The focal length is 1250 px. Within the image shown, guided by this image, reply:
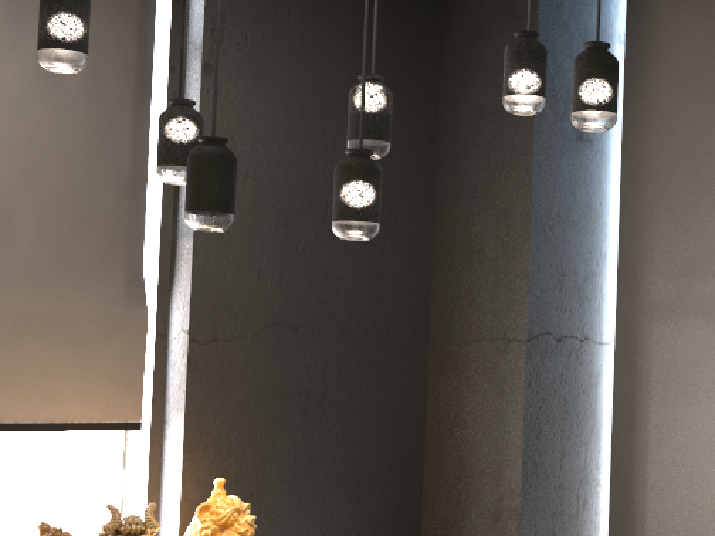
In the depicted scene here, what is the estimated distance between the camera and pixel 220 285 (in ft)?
16.2

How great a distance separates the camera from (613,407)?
5011 mm

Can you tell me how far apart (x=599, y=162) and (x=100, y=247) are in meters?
2.01

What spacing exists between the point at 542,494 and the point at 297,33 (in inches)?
82.5

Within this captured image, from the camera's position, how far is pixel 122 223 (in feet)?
16.4

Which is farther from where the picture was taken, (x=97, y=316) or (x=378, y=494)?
(x=378, y=494)

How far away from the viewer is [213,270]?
4930 millimetres

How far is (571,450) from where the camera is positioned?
495 cm

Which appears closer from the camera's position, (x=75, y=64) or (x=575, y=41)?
(x=575, y=41)

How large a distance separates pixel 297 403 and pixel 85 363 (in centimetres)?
84

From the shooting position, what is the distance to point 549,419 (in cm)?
489

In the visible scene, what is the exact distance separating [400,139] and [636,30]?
109cm

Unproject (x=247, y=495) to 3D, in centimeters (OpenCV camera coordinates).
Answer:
(-43, 90, 498)

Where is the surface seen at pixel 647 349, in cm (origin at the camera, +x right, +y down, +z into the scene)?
(114, 32, 486)

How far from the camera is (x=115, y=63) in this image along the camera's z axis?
16.4 ft

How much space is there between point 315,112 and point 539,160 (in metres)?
0.95

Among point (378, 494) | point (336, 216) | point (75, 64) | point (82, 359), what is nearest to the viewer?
point (336, 216)

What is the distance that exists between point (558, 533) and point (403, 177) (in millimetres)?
1627

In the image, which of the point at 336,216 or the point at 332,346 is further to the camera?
the point at 332,346

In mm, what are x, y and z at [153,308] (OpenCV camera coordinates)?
(-804, 161, 5063)

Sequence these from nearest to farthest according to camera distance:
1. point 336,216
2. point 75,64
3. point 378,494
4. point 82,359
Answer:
point 336,216
point 82,359
point 378,494
point 75,64

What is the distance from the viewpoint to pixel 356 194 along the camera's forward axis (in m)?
3.18

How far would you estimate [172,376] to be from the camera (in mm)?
4981
